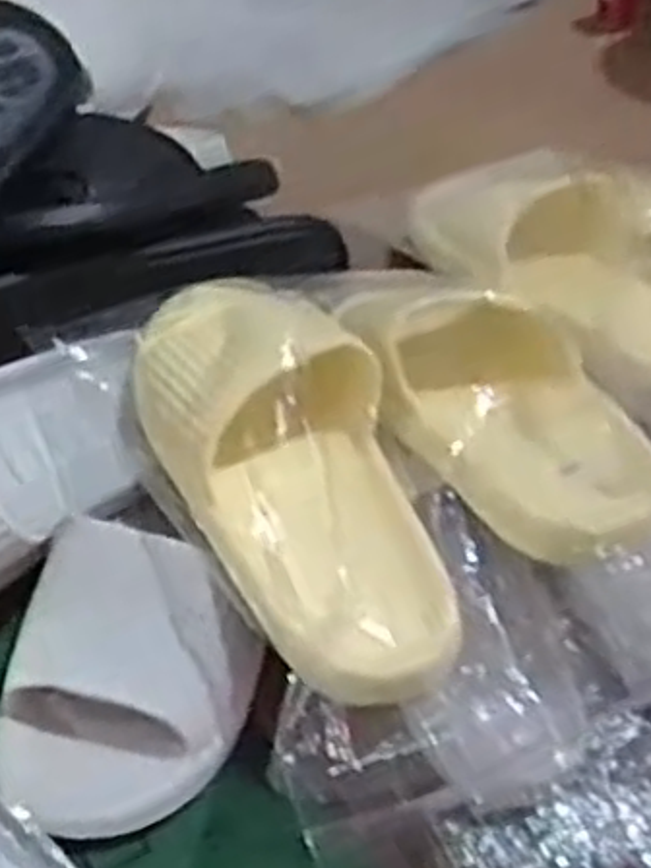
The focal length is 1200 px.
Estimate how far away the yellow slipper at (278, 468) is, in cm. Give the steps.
Opposite edges: (192, 288), (436, 685)
True size across the view: about 23.1 cm
Apparent size = sqrt((436 - 192)^2 + (685 - 288)^2) = 466 px
Depth = focal length * true size / apparent size = 1200 * 23.1 / 466 = 59.5 cm
